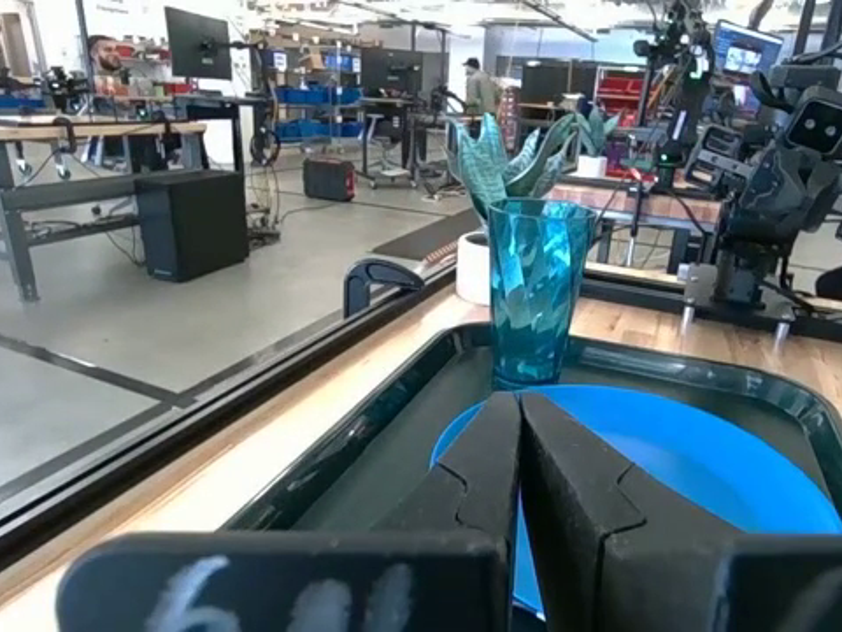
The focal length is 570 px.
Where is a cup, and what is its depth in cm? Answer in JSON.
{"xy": [539, 229], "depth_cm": 46.2}
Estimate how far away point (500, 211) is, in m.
0.473
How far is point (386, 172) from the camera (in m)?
5.753
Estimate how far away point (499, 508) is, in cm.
6.3
